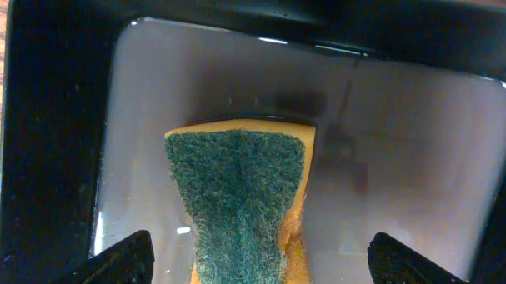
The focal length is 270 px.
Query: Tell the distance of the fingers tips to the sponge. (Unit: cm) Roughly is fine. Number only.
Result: 3
